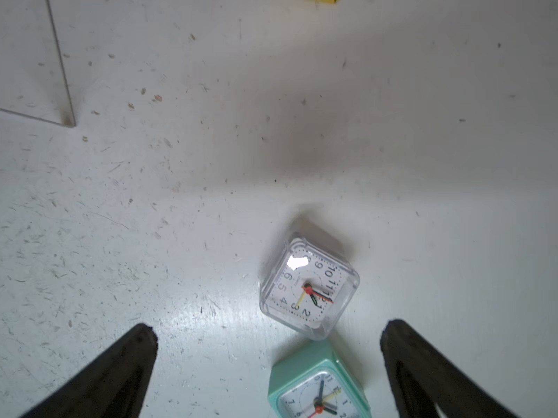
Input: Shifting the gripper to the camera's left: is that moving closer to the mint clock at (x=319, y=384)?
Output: No.
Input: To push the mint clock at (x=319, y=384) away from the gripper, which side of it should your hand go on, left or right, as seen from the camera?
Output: Left.
